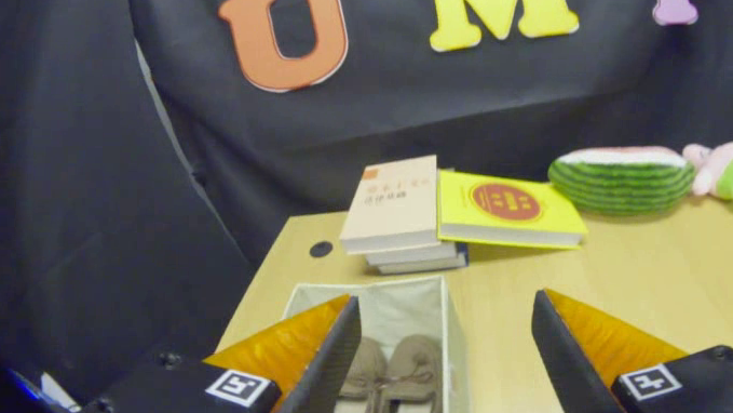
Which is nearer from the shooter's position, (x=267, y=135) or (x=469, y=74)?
(x=469, y=74)

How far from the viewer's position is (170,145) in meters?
0.881

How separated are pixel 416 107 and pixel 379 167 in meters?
0.180

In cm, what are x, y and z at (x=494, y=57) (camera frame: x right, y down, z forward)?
(27.8, -37.9, 67.1)

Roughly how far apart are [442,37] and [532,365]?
0.748 metres

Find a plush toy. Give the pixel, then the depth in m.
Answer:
(729, 171), 0.377 m

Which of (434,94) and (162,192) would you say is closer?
(434,94)

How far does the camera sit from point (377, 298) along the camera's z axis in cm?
39.6

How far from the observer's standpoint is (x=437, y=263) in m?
0.578

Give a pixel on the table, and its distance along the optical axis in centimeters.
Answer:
(691,284), 34.7 centimeters

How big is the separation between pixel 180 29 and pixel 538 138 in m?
1.048

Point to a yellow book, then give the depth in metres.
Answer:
(507, 209), 0.564 metres

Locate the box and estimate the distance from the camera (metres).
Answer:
(446, 306), 0.346 metres

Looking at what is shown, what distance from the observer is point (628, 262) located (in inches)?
17.80

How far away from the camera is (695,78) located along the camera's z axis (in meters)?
0.539

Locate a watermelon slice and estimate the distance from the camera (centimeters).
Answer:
(619, 182), 49.3 centimeters

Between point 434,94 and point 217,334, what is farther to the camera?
point 217,334

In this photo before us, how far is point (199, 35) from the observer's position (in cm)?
78.2

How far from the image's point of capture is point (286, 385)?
0.092 metres

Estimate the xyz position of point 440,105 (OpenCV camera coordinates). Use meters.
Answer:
(0.166, -0.263, 0.749)

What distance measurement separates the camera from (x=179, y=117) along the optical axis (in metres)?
0.928

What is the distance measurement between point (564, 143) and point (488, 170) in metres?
0.207
